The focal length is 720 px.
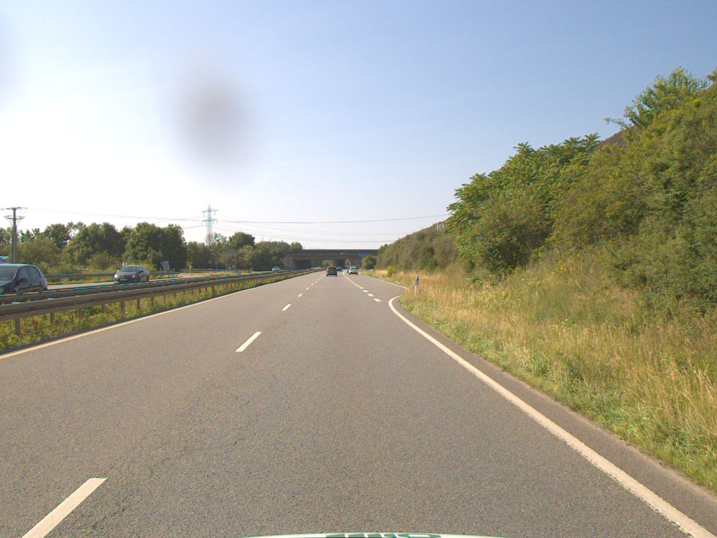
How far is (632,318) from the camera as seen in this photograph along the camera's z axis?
14.7m

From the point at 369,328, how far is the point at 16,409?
36.1 ft

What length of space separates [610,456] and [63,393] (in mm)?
6156

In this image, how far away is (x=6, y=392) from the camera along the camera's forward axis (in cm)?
861

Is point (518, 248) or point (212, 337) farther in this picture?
point (518, 248)

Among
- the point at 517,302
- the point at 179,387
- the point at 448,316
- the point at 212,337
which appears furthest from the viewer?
the point at 517,302

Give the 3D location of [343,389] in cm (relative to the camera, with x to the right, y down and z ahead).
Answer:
(-20, 144, 909)

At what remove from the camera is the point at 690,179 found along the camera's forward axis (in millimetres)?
15483

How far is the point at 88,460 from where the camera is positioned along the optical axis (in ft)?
18.8

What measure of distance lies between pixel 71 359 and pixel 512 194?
98.4ft

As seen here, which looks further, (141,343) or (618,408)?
(141,343)

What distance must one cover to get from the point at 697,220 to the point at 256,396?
10.0 metres

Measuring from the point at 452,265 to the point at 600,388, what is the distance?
54328 mm

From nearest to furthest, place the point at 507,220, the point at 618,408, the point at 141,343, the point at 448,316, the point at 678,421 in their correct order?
the point at 678,421, the point at 618,408, the point at 141,343, the point at 448,316, the point at 507,220

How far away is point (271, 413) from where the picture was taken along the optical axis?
24.7ft

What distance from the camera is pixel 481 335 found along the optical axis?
1440 cm

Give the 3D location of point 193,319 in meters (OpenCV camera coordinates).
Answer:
(-4.72, 1.38, 20.62)

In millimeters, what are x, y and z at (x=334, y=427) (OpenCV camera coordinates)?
(-231, 1441, 6891)

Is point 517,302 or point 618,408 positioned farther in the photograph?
point 517,302

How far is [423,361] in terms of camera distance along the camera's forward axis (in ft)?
39.6

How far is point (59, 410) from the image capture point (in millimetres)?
7660

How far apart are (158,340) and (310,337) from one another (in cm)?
318

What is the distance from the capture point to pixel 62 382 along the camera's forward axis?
9392 mm
